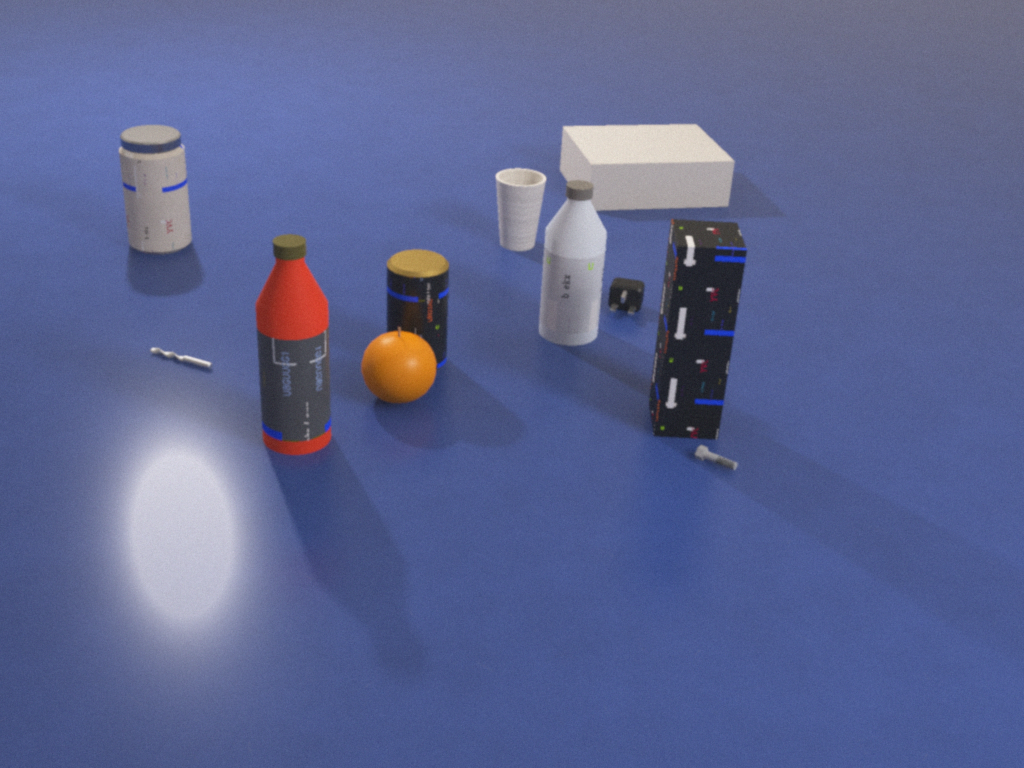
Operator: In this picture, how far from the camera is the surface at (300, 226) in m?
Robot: Approximately 1.70m.
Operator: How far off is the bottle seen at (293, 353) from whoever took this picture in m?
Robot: Approximately 1.15m.
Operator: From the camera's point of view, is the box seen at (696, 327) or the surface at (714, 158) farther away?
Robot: The surface at (714, 158).
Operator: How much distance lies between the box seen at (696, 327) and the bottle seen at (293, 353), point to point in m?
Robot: Approximately 0.38m.
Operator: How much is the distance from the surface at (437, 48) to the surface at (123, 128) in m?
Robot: Approximately 0.76m.
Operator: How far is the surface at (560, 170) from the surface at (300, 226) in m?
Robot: Approximately 0.45m.
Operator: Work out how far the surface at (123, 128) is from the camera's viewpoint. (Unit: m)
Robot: Approximately 2.02m.
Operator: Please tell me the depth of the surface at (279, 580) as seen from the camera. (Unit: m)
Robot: Approximately 1.04m.
